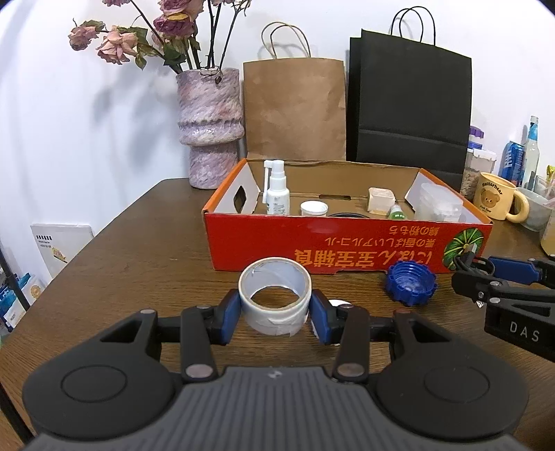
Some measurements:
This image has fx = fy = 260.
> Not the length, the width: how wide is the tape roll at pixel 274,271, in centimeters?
Something like 3.9 centimeters.
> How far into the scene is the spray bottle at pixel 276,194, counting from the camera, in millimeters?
It's 315 millimeters away.
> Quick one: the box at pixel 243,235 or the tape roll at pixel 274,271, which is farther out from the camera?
The box sits farther back.
